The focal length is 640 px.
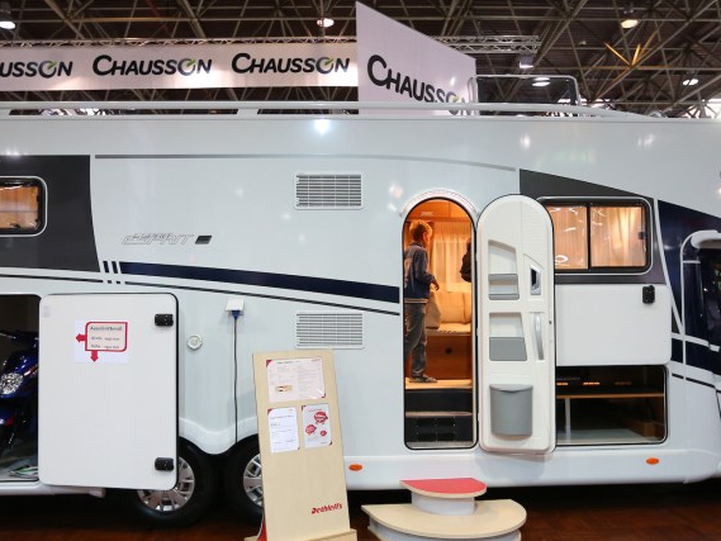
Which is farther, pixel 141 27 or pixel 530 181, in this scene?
pixel 141 27

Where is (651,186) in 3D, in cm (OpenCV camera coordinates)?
(198, -56, 429)

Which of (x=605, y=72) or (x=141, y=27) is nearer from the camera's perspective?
(x=141, y=27)

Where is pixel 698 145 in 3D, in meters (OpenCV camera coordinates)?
(2.32, -0.86, 4.34)

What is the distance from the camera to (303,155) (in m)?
4.17

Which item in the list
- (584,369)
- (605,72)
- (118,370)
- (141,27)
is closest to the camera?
(118,370)

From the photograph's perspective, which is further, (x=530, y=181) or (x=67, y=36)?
(x=67, y=36)

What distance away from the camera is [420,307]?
15.8ft

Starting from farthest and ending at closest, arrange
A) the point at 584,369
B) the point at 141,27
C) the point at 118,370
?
1. the point at 141,27
2. the point at 584,369
3. the point at 118,370

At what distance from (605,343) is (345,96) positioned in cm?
1088

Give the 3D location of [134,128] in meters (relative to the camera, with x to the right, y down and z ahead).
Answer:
(-1.46, -0.92, 4.18)

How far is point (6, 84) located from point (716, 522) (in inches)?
338

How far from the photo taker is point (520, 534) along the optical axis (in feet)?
13.3

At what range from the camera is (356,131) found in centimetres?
422

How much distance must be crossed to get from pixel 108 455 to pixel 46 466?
404 mm

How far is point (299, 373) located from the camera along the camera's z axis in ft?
12.8

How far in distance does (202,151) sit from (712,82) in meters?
12.7

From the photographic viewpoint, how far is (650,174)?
4305mm

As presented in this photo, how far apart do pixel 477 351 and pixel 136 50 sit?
610 centimetres

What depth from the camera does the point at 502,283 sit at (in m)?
4.10

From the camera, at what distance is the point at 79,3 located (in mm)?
10236

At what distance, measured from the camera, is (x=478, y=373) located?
4123mm

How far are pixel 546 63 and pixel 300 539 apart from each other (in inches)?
478
